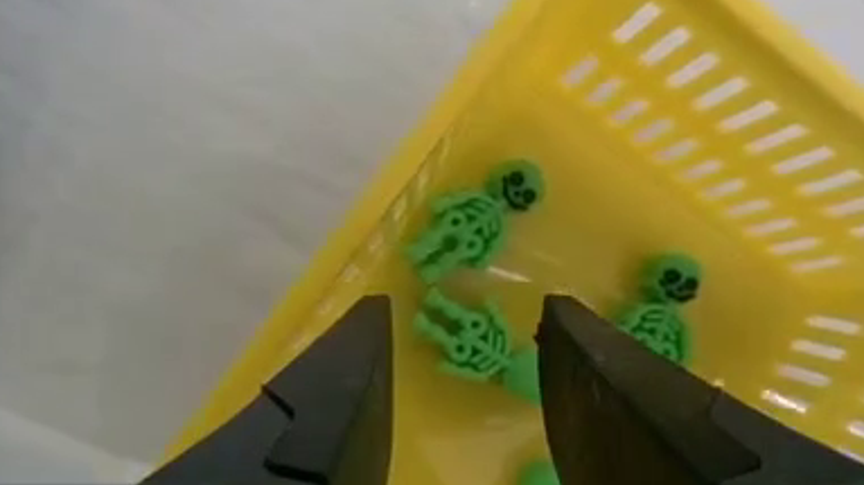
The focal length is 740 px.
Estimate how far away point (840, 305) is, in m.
0.164
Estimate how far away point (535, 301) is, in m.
0.170
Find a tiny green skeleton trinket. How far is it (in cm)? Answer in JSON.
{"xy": [459, 242], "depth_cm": 15.9}
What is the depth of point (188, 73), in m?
0.168
